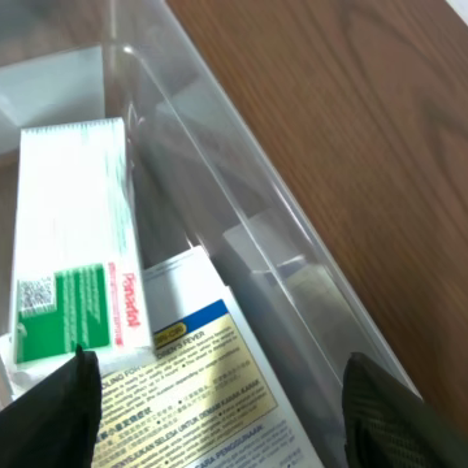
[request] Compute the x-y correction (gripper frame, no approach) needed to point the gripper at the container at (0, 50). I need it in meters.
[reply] It's 0.133 meters left and 0.066 meters up.
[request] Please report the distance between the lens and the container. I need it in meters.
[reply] Its depth is about 0.250 meters.
